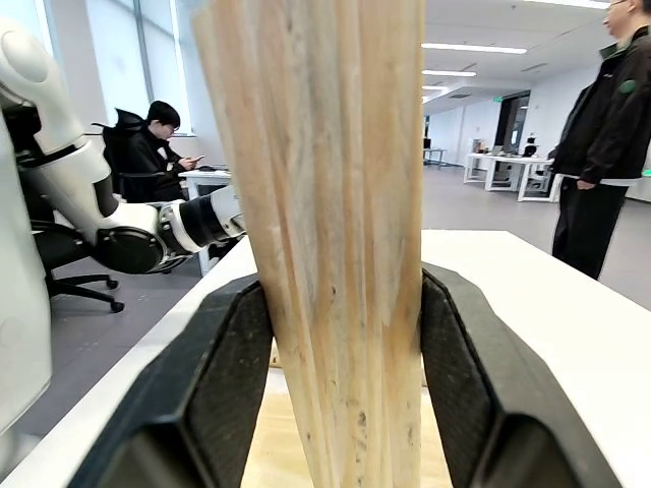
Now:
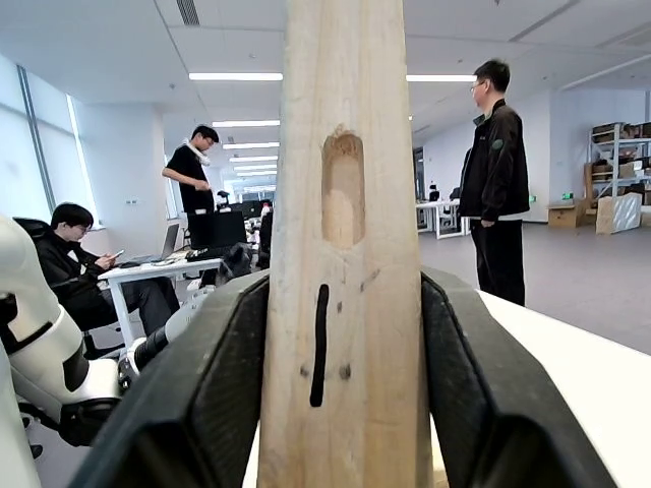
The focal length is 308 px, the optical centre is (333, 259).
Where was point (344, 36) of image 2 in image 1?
out of view
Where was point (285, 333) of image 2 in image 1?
moved
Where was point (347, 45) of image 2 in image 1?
out of view
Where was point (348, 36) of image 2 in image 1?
out of view
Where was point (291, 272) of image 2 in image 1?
moved
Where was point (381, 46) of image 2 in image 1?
out of view
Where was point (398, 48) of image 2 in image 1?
out of view
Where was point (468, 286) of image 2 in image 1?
on the gripper
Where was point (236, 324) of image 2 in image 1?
on the gripper
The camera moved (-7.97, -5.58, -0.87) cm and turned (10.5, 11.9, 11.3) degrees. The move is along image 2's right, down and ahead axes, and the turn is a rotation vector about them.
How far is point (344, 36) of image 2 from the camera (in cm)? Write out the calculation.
Match in image 1: out of view, so can't triangulate
Estimated depth ≈ 9.0 cm
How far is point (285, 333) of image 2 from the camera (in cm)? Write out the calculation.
Match in image 1: it moved, so can't triangulate
Estimated depth ≈ 7.4 cm
